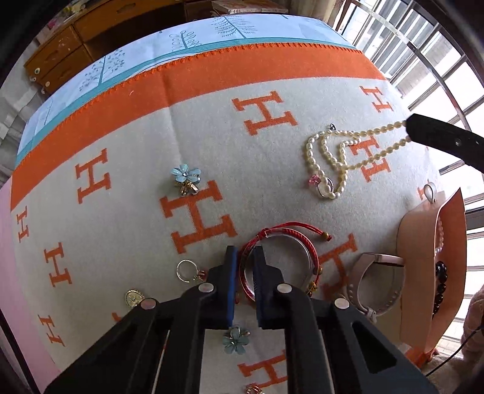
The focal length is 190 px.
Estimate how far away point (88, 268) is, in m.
0.12
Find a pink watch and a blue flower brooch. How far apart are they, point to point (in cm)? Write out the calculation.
Pink watch: at (375, 282), depth ≈ 12.9 cm
Blue flower brooch: at (185, 179), depth ≈ 12.3 cm
Offset across the image ≈ 18.6 cm
Depth offset = 12.9 − 12.3 = 0.6 cm
Distance = √(offset across the image² + depth offset²) = √(18.6² + 0.6²) = 18.6 cm
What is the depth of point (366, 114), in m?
0.16
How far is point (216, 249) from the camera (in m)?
0.13
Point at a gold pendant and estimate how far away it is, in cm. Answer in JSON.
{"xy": [132, 298], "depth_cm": 11.7}
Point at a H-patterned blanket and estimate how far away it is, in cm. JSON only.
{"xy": [120, 151], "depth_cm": 13.9}
